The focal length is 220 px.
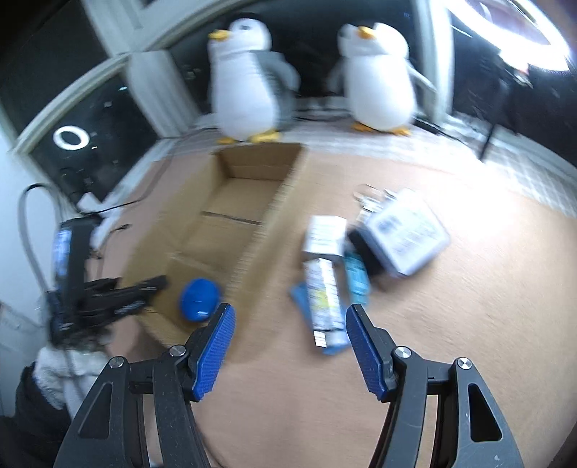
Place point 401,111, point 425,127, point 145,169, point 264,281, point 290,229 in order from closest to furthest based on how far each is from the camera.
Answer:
point 264,281
point 290,229
point 401,111
point 425,127
point 145,169

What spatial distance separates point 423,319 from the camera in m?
0.18

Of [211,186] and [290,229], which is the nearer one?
[290,229]

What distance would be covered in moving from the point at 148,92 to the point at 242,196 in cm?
54.6

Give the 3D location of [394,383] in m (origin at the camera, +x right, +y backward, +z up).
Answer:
(0.036, -0.061, -0.046)

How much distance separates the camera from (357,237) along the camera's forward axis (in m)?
0.21

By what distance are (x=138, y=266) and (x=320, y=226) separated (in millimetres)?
237

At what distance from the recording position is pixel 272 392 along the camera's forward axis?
181mm

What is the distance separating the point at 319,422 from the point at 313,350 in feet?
0.24

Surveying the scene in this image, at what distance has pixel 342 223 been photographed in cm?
23.3

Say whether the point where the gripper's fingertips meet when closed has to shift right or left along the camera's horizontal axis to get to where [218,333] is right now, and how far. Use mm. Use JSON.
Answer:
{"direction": "left", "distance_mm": 32}

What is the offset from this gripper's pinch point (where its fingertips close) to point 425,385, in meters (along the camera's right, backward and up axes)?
(0.043, 0.076, -0.008)

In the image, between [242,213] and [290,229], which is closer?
[290,229]

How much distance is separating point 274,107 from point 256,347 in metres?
0.40

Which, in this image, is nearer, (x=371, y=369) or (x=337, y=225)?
(x=371, y=369)

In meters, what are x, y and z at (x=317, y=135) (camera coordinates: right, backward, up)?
(0.053, -0.377, 0.215)

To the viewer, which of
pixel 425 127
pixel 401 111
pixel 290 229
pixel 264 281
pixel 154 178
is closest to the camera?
pixel 264 281

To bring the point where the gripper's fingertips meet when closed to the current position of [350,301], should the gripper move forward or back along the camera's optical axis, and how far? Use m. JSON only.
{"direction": "forward", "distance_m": 0.079}

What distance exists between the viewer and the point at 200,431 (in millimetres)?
168

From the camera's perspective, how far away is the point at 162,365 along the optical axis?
0.06 metres

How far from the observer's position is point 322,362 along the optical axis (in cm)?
18.6

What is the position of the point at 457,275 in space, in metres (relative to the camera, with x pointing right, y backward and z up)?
(0.178, -0.187, -0.027)

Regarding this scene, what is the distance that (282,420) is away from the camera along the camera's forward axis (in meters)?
0.16

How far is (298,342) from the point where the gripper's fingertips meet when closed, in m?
0.09

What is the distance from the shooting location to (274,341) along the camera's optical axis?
208 millimetres

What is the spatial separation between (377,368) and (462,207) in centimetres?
26.7

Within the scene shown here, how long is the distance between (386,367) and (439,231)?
0.570ft
